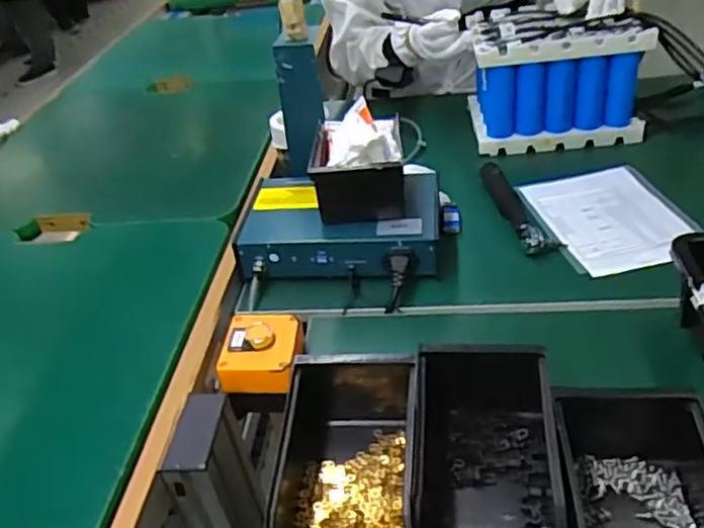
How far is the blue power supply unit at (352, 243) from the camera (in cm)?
78.1
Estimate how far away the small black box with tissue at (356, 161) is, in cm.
76.3
